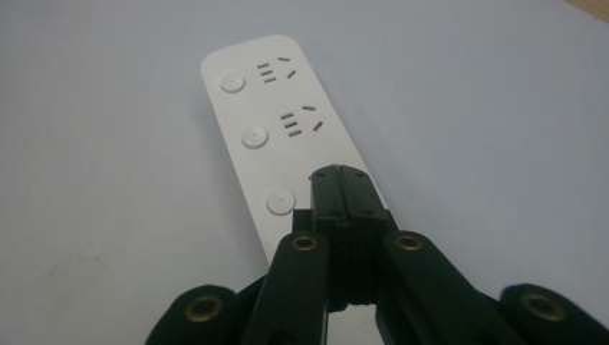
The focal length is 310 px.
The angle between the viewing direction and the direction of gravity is 25 degrees.
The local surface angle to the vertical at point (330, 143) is 90 degrees.
